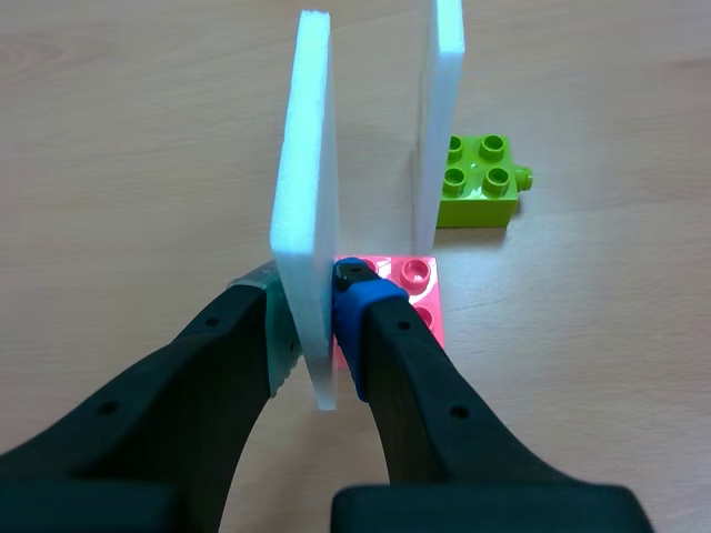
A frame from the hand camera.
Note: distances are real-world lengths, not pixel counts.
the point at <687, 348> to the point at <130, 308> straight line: 0.217 m
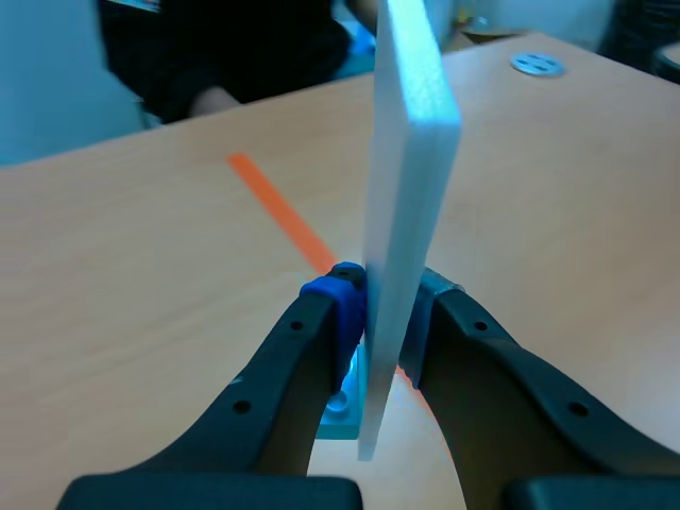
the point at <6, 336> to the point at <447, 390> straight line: 0.319 m
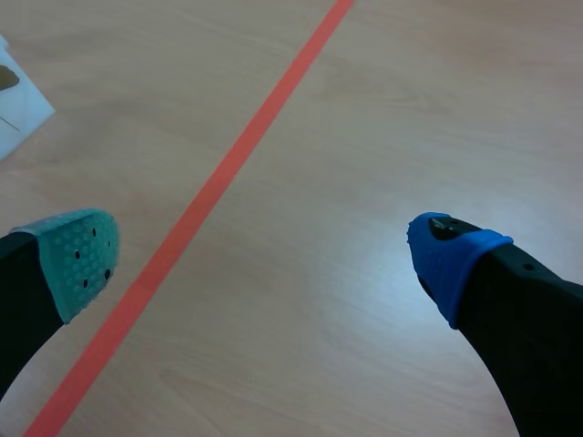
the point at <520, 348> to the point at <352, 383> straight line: 0.197 m
